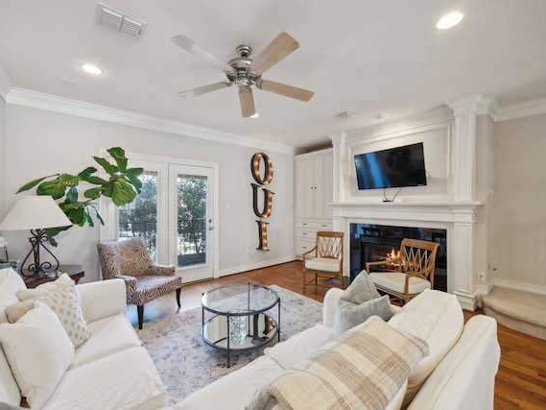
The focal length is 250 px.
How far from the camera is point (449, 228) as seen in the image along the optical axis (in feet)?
10.9

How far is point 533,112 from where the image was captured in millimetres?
3222

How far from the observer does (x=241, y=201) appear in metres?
4.70

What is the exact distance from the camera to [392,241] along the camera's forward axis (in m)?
3.88

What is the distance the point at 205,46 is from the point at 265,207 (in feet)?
10.9

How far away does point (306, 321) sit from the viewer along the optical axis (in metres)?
2.73

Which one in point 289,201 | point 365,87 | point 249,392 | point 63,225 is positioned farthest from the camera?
point 289,201

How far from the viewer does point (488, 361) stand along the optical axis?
1.13 metres

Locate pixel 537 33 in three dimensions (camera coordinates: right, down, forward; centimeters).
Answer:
(196, -127, 192)

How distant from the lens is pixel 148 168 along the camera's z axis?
3583 mm

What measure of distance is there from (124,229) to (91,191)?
70 cm

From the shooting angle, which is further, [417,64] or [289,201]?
[289,201]

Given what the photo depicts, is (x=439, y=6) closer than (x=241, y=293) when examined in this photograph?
Yes

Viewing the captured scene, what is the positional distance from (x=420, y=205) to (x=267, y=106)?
2472 millimetres

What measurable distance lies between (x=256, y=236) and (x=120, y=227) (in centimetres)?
242

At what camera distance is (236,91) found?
2777mm

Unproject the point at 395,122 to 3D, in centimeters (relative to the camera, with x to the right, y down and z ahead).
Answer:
(185, -125, 385)

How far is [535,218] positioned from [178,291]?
178 inches

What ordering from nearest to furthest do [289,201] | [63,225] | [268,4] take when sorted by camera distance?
1. [268,4]
2. [63,225]
3. [289,201]

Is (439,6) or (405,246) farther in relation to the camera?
(405,246)

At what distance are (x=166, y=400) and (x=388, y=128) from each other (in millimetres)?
4192

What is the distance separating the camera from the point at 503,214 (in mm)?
3442

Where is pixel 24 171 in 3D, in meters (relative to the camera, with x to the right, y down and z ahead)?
(-2.89, -0.39, 2.75)
